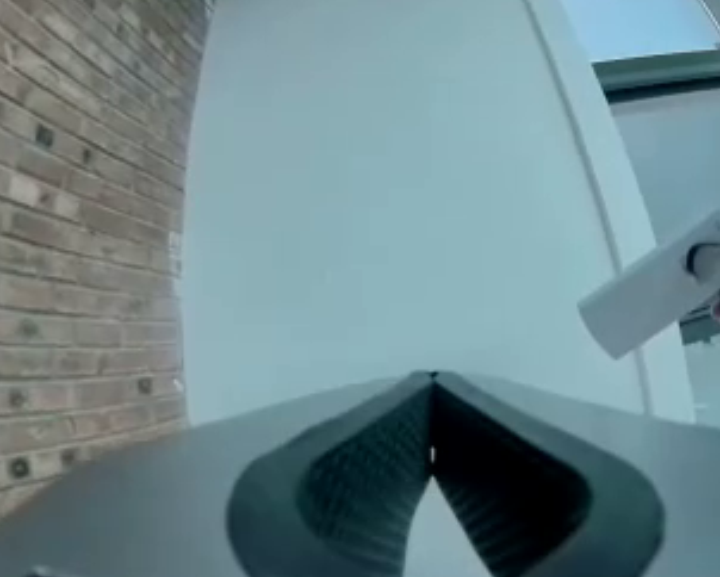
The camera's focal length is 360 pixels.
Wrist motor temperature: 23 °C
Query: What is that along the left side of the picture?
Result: a brick wall
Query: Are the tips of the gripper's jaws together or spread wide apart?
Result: together
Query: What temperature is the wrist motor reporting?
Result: 23 °C
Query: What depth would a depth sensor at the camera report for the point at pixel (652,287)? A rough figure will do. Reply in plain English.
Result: Seen from the camera, the point at pixel (652,287) lies at a depth of 21 centimeters.
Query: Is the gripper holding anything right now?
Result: no, nothing
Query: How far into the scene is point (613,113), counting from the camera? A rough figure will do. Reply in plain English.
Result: By my estimate, point (613,113) is 93 centimeters from the camera.
